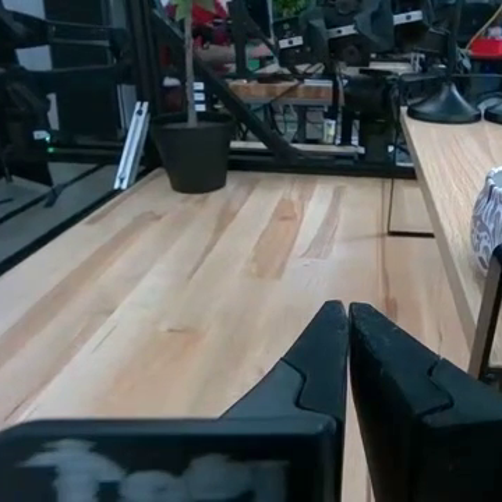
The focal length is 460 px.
- the black pot - width: 9.3 centimetres
